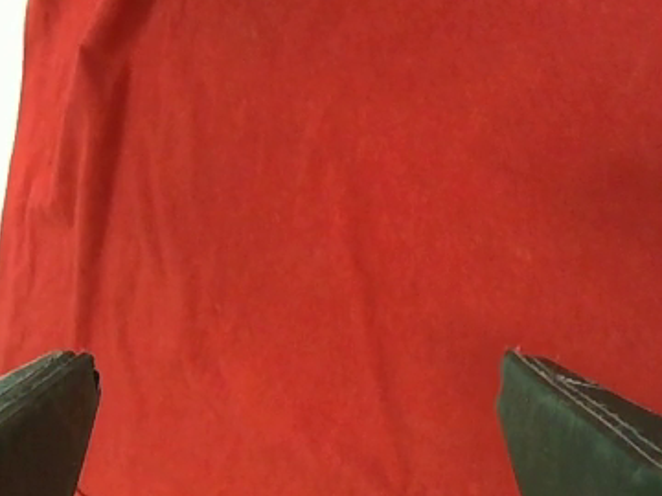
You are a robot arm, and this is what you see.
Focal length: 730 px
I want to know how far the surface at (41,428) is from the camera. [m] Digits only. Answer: 0.117
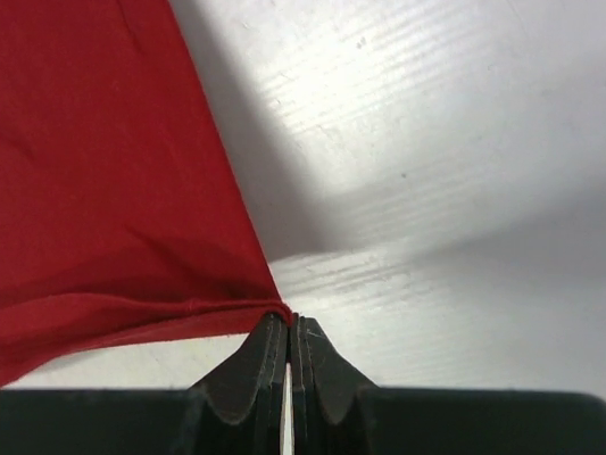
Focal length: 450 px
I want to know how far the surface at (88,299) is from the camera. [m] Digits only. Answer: 0.239
